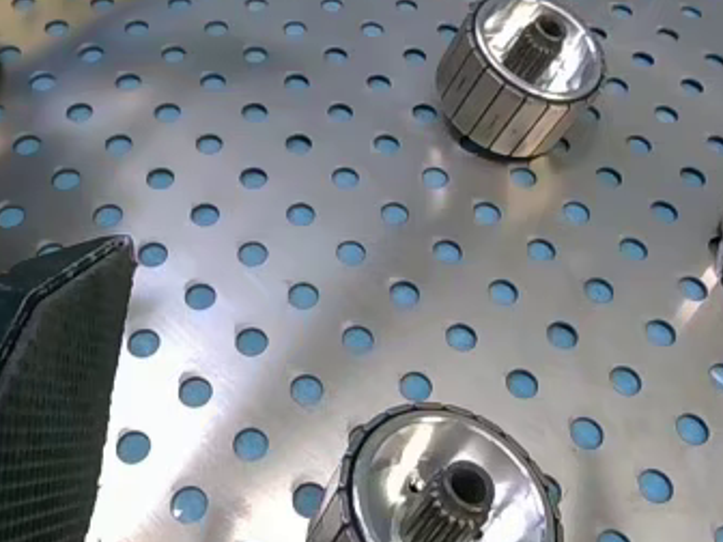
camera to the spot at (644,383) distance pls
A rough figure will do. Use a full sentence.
Relative to the camera, the spot at (644,383) sits at a depth of 7 inches.
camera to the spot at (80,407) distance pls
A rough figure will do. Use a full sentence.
Relative to the camera, the spot at (80,407) sits at a depth of 3 inches.
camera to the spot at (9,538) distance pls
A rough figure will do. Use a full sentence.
Relative to the camera, the spot at (9,538) sits at a depth of 3 inches.
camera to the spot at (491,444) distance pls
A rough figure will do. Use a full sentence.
Relative to the camera, the spot at (491,444) sits at a depth of 6 inches.
